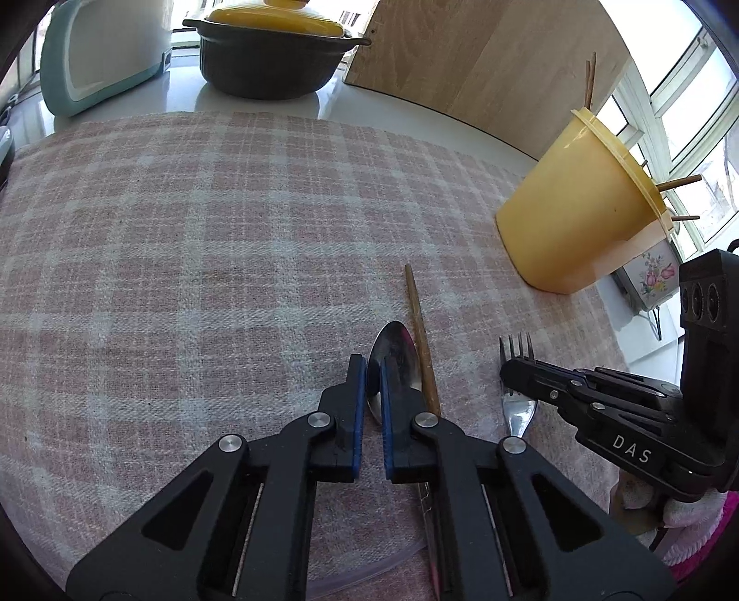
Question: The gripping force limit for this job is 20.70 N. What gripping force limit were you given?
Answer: 20.70 N

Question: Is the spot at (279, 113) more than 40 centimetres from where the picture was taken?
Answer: no

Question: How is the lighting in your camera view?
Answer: Daylight comes in through bright windows at the back and right, leaving the tabletop evenly lit.

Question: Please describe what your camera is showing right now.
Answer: Black gripper jaws reach over a spoon on a checked cloth, with a fork, a thin brown stick, a yellow container, a dark pot and a wooden board also in view.

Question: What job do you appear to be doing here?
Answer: Picking up and sorting utensils

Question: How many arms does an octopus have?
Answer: An octopus has eight arms.

